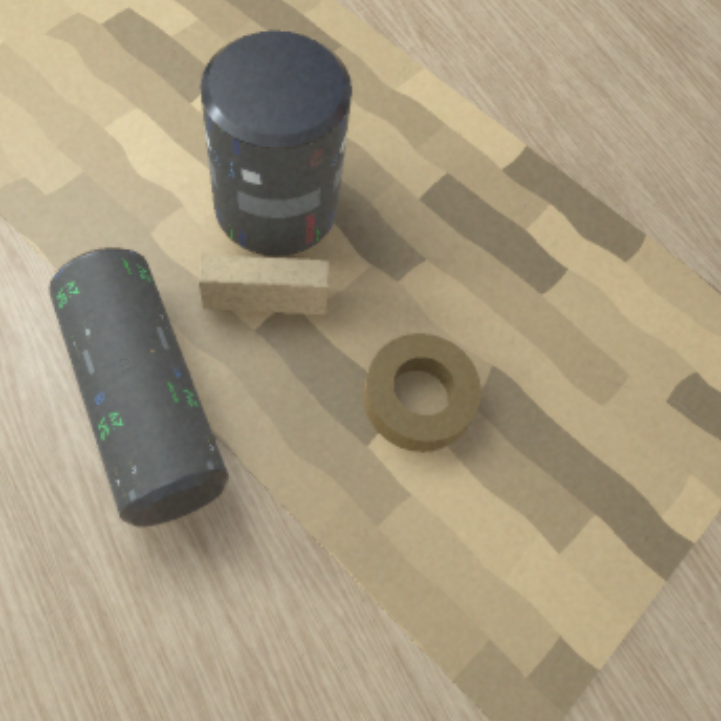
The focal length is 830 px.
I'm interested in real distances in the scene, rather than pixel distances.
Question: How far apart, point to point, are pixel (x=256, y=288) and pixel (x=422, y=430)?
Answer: around 4.5 inches

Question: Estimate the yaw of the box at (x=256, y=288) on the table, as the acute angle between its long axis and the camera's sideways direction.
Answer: around 0°

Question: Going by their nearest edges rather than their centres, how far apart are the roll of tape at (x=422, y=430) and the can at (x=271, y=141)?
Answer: around 3.1 inches

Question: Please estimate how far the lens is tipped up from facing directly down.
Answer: around 23°

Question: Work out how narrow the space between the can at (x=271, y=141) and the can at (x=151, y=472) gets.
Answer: around 2.0 inches

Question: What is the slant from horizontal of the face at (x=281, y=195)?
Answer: around 90°

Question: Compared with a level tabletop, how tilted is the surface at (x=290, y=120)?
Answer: around 0°

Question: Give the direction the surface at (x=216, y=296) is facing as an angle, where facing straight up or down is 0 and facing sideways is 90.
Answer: around 90°

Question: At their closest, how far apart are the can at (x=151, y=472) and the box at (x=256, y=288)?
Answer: around 0.8 inches

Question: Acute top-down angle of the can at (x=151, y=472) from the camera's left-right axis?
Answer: around 66°

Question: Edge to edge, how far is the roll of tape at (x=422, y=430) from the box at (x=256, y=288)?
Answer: around 1.6 inches

